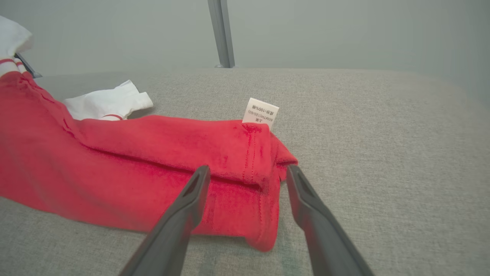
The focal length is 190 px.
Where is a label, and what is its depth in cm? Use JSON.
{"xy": [260, 111], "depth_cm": 15.6}
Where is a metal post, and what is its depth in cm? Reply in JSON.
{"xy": [221, 35], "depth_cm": 59.4}
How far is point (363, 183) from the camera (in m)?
0.16
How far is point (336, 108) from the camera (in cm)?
23.6
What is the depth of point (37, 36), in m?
0.71
